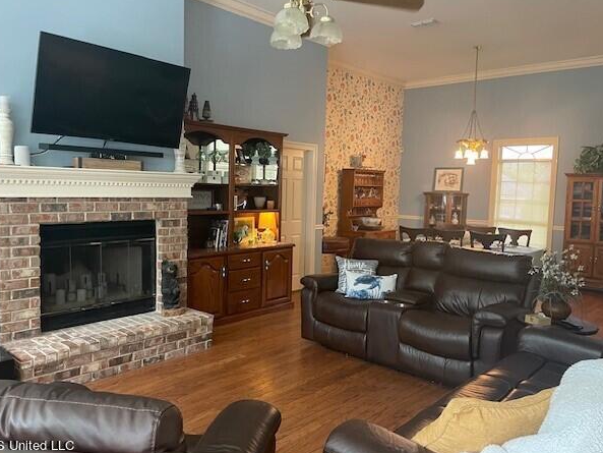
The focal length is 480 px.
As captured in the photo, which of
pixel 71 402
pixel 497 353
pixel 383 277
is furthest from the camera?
pixel 383 277

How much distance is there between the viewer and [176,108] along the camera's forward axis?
173 inches

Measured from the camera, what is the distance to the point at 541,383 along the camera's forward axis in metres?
2.62

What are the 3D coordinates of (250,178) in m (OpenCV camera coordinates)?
(-0.60, -0.56, 5.67)

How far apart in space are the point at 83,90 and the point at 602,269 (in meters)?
7.10

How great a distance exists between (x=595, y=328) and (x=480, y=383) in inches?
79.3

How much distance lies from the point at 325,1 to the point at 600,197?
4.83 metres

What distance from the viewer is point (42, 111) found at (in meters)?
3.54

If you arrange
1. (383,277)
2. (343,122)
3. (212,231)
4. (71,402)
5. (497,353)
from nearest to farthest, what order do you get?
1. (71,402)
2. (497,353)
3. (383,277)
4. (212,231)
5. (343,122)

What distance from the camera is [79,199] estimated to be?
3.86m

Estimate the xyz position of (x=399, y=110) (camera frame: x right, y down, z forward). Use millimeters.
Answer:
(1865, -2216, 9221)

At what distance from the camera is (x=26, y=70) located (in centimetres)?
361

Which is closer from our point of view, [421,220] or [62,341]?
[62,341]

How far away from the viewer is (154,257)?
4.51 metres

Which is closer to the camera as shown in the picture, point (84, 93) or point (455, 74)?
point (84, 93)

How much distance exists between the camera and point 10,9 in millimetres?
3492

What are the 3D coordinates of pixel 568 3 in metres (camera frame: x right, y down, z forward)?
(2.89, -2.41, 5.22)

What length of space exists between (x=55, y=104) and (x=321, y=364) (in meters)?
2.95

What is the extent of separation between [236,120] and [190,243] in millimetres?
1517

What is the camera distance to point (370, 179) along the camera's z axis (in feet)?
27.1

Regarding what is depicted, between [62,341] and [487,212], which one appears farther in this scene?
[487,212]

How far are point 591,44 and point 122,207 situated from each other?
6.48 meters

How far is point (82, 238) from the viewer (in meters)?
4.01
